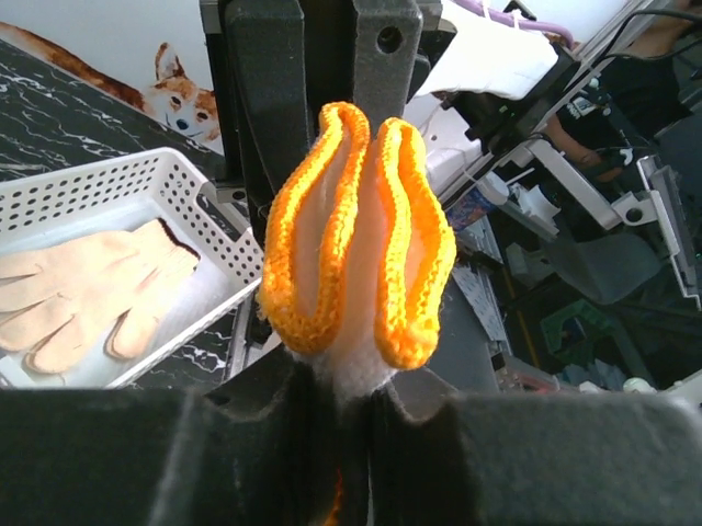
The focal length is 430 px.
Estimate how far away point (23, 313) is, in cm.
38.9
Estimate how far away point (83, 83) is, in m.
0.632
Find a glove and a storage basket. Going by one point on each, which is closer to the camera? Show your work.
Glove: pixel (359, 260), depth ~ 8.1 cm
Storage basket: pixel (52, 208), depth ~ 44.1 cm
Comparison: 8.1 < 44.1
Answer: glove
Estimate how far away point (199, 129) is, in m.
0.763
